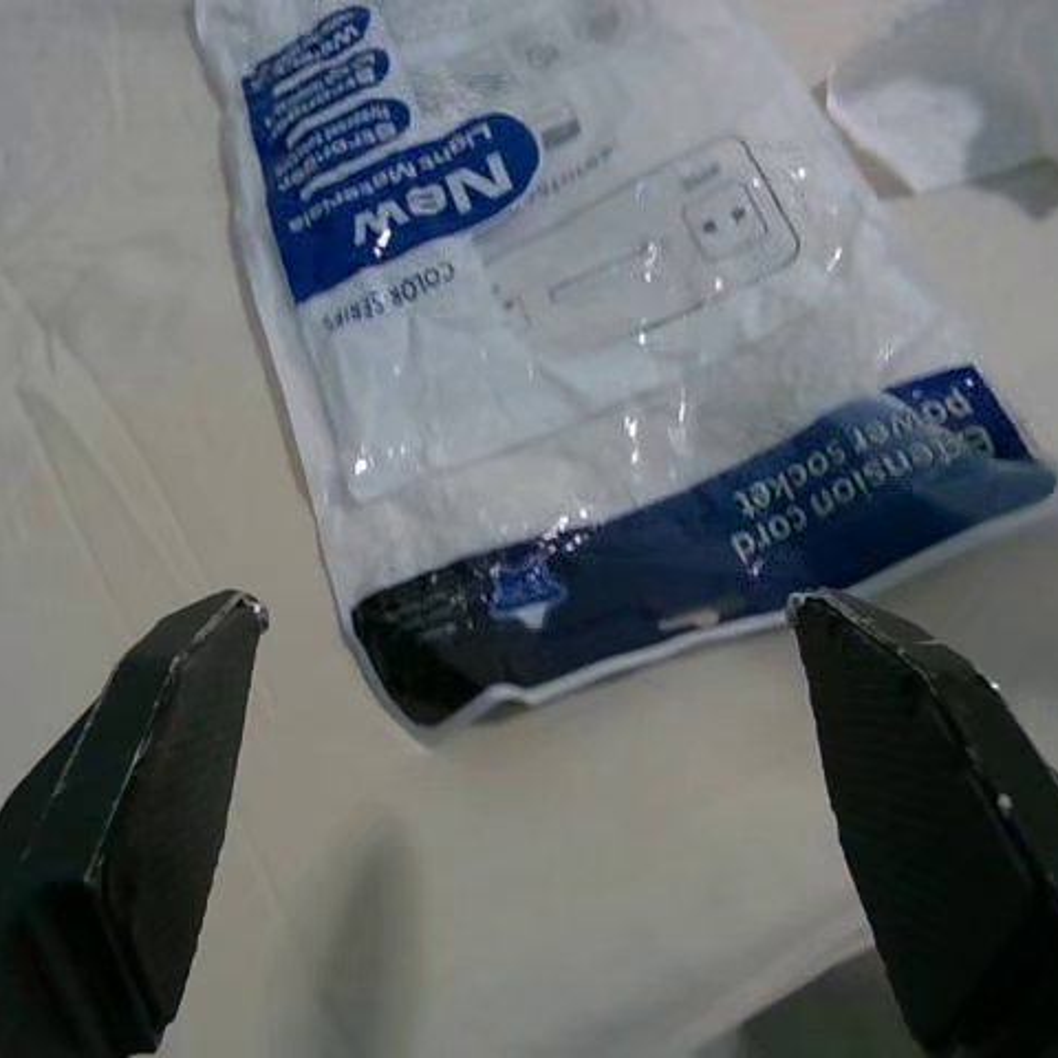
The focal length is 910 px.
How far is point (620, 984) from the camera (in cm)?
20.9
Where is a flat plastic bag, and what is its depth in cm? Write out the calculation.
Location: (607, 378)
Edge pixels: (278, 378), (877, 205)
Span in pixels = √((877 − 278)² + (378 − 205)²) = 623 px
Actual span ≈ 18.6 cm
Distance from the camera = focal length × actual span / span in pixels = 910 × 18.6 / 623 = 27.2 cm
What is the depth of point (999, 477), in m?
0.209
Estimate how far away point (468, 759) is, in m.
0.227
